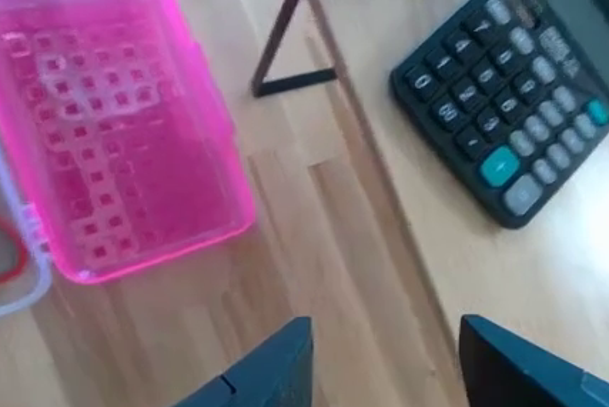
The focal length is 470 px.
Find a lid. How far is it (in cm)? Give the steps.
Position in the image: (104, 99)
Endpoints: (7, 148), (209, 72)
Size in pixels = √((209 - 7)² + (148 - 72)²) = 216 px
True size ≈ 15.2 cm
Distance from the camera = focal length · true size / size in pixels = 470 · 15.2 / 216 = 33.1 cm
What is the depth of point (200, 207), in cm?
35.2
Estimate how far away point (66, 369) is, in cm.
30.7
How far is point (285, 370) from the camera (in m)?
0.077
